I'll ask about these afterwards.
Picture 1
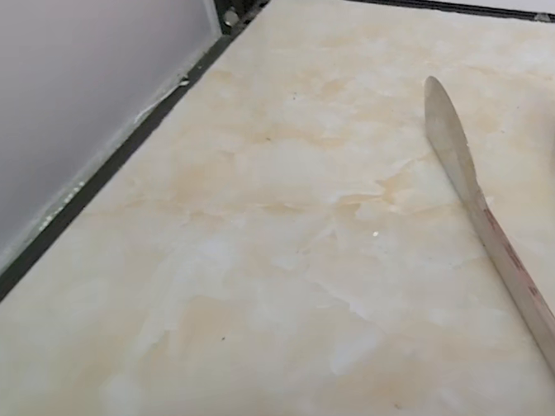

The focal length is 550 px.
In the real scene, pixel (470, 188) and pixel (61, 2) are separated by 0.265 m, point to point.
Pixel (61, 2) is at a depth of 0.373 m.
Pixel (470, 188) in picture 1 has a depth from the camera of 0.267 m.
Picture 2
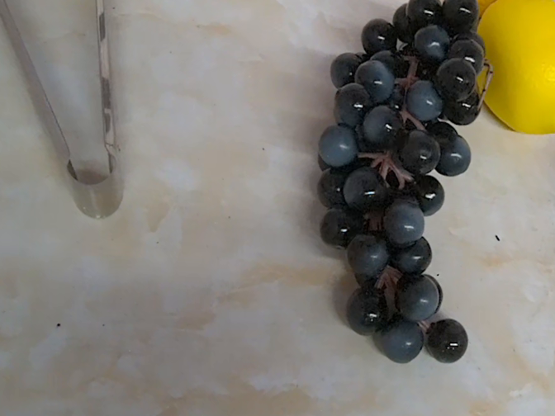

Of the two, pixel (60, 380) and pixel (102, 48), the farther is pixel (102, 48).
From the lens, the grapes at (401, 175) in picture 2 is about 0.246 m away.
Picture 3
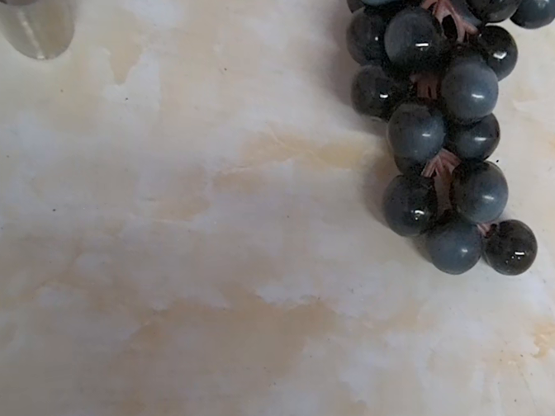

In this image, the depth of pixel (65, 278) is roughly 0.166 m.
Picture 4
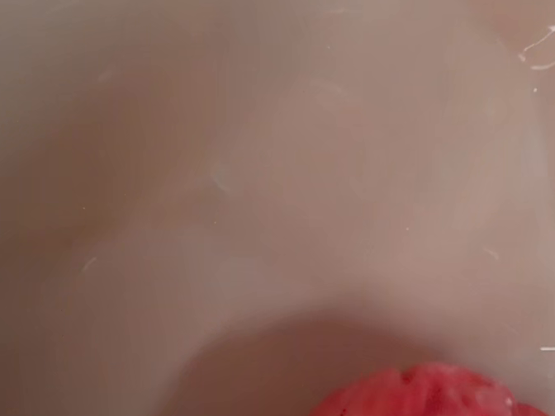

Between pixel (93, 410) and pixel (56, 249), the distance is 0.027 m.
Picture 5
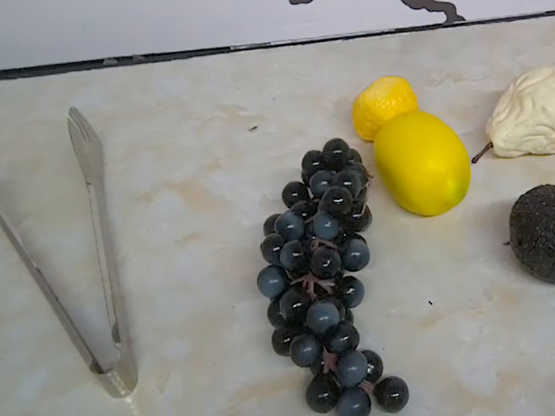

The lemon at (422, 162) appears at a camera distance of 0.359 m.
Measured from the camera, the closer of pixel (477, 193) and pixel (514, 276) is pixel (514, 276).
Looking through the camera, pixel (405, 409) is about 0.305 m away.
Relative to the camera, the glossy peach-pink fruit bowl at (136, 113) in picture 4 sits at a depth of 0.093 m.
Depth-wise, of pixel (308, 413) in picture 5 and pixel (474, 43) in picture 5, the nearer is pixel (308, 413) in picture 5.
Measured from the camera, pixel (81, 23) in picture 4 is 0.085 m away.
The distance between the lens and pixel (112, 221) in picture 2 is 0.250 m.
